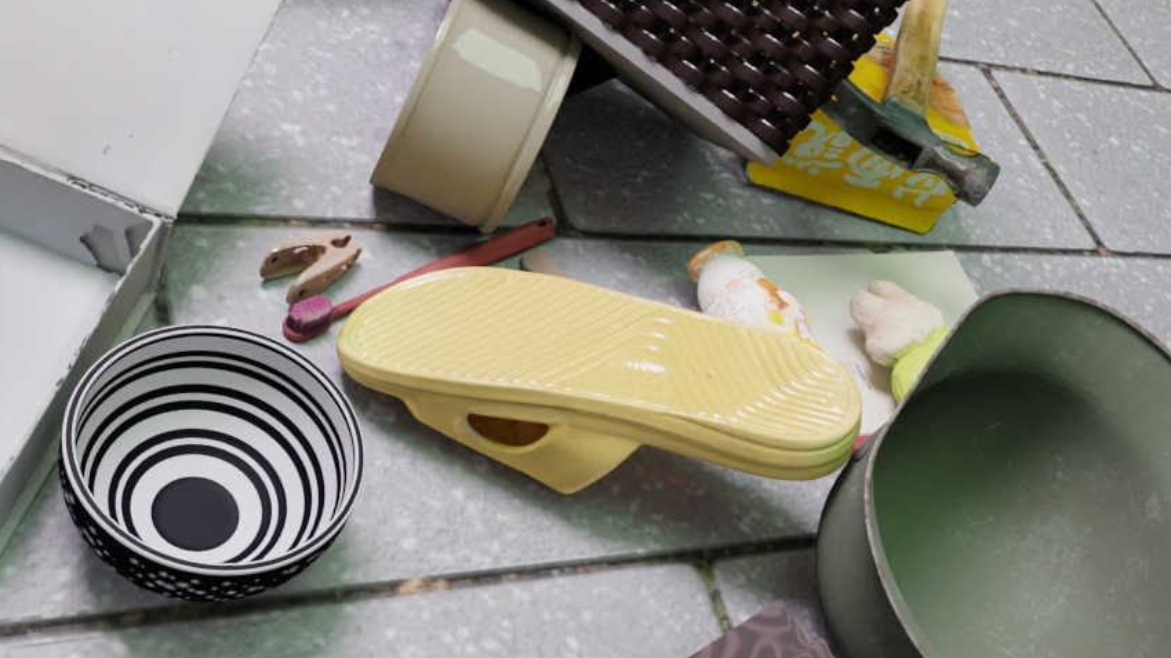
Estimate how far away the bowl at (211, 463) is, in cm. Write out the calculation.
Edges: (59, 463), (363, 463)
Real size: about 12.9 cm
Size in pixels = 363 - 59 = 304 px
Focal length: about 1270 px
Distance from the camera = focal length * real size / size in pixels = 1270 * 12.9 / 304 = 53.9 cm
